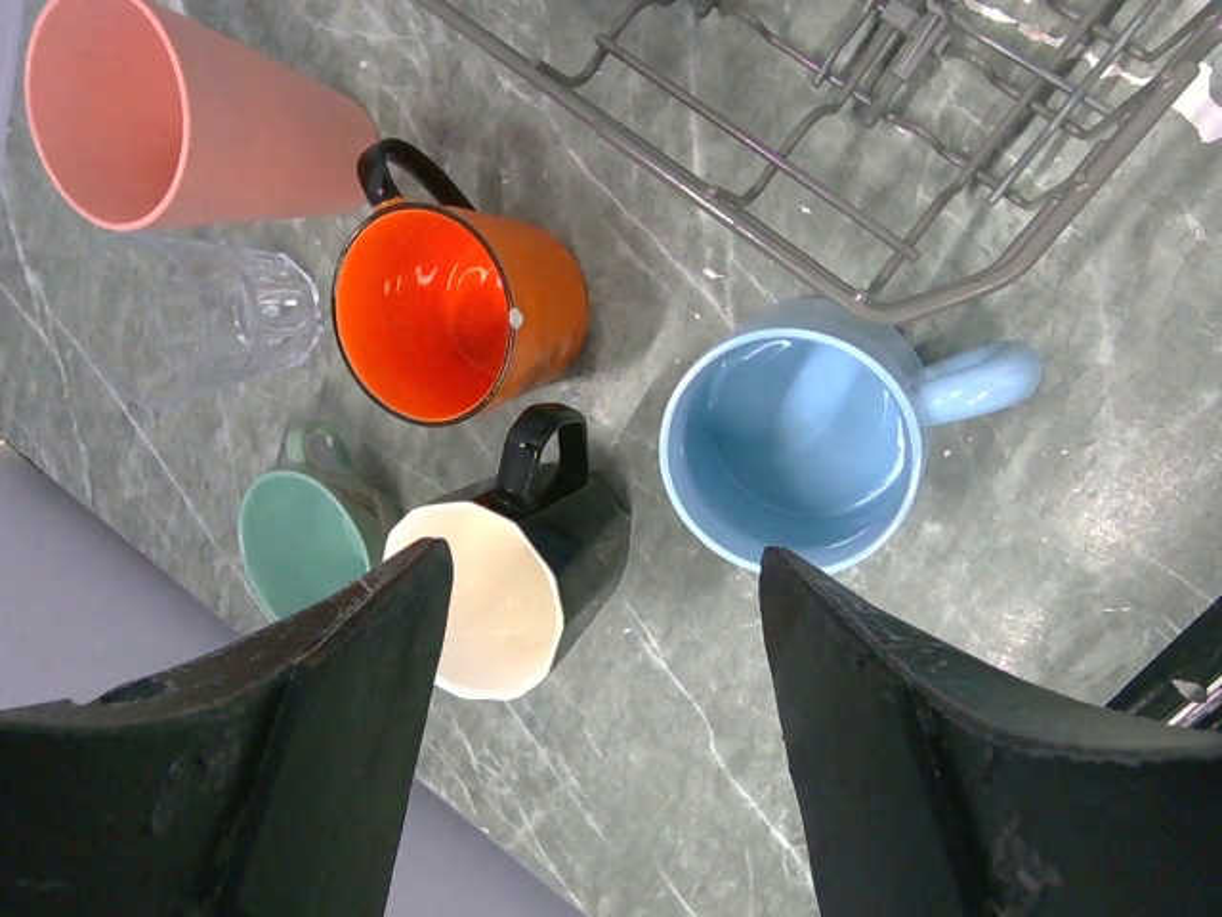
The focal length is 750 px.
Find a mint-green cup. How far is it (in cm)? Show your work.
Location: (312, 520)
Opposite edges: (241, 554), (362, 482)
Span in the image = sqrt((362 - 241)^2 + (554 - 482)^2) = 141 px
Physical span: about 7.9 cm
Depth = focal length * physical span / span in the image = 750 * 7.9 / 141 = 42.0 cm
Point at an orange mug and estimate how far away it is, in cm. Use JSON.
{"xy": [461, 304], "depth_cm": 37.9}
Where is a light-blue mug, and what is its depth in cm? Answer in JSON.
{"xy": [795, 447], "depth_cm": 33.8}
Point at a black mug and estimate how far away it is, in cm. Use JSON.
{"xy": [537, 535], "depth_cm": 28.4}
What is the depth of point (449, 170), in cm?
37.5
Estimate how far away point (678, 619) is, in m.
0.388
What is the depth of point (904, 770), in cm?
7.5
